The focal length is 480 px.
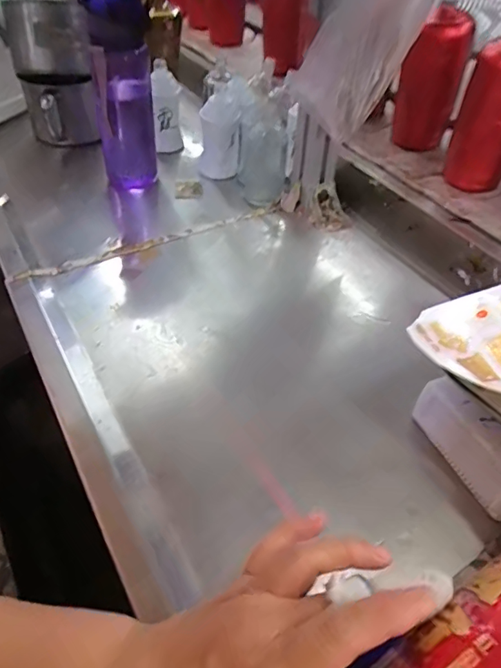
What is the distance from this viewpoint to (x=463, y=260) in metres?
0.570

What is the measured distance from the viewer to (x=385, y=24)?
1.407 ft

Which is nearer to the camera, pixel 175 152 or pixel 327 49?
pixel 327 49

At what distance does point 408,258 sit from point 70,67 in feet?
1.802

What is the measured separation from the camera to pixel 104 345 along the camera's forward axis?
46.2 cm

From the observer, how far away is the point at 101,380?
0.434 metres

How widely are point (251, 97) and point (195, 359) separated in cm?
41.2

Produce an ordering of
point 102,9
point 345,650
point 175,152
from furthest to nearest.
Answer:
point 175,152
point 102,9
point 345,650

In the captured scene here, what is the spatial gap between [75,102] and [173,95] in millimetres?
148

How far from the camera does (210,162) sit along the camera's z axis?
69.4cm

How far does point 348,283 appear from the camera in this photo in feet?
1.824

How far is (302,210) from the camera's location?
2.110ft

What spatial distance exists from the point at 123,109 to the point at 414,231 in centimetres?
38.7

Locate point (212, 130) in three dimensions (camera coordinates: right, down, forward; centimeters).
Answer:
(-5.3, -28.1, 66.0)

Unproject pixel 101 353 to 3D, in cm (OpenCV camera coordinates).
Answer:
(-14.4, 1.9, 45.6)

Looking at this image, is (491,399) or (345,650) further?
(491,399)

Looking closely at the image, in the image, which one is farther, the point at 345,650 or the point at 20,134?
the point at 20,134

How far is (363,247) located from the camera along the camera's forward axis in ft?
1.955

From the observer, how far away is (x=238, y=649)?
21.2 centimetres

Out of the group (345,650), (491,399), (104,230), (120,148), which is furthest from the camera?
(104,230)

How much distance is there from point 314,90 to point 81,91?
39.4cm

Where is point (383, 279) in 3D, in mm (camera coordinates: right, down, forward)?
(156, -64, 564)

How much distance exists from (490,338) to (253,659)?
0.306 meters
